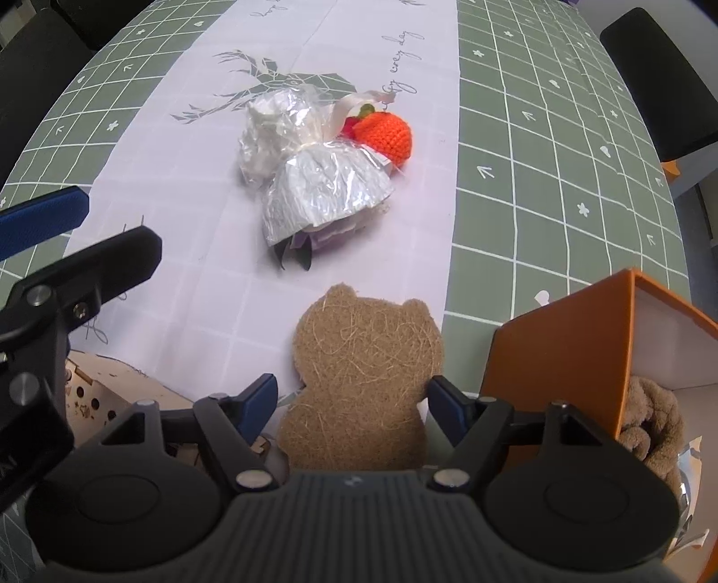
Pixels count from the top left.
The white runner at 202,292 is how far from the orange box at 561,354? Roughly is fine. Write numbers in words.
twenty centimetres
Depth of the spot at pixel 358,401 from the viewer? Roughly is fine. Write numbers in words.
thirteen centimetres
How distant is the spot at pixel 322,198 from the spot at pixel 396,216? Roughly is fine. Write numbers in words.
seven centimetres
